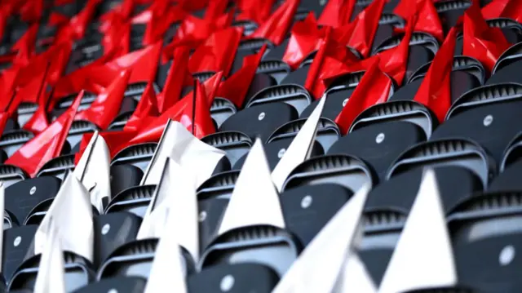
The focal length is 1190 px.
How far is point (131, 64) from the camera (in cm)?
741.6
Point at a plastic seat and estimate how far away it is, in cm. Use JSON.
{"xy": [379, 144], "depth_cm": 495.6}
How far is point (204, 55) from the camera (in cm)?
713.5
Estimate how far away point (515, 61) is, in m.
5.518
